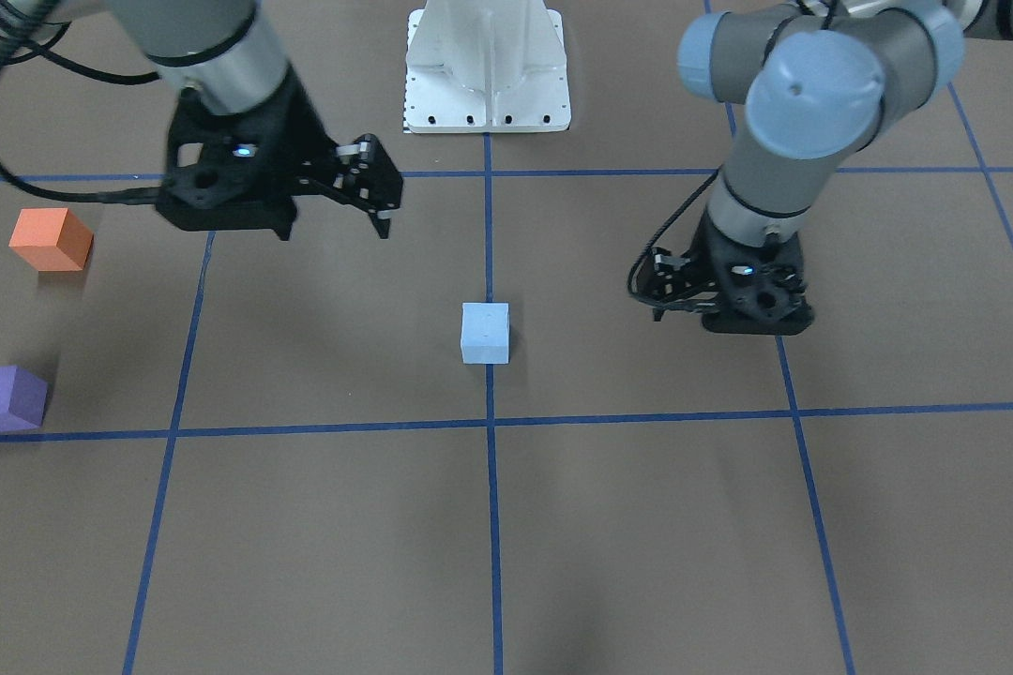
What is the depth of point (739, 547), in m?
0.784
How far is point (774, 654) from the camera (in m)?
0.734
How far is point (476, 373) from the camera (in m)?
0.859
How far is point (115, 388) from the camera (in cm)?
82.4
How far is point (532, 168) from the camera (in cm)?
101.0
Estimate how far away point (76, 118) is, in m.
1.001
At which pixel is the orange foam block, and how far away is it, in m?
(49, 239), 0.841 m
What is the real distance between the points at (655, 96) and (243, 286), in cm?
71.3
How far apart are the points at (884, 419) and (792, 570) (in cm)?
24.6
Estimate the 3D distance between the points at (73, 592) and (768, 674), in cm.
78.8
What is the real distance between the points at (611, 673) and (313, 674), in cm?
32.7
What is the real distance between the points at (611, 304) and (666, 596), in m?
0.388
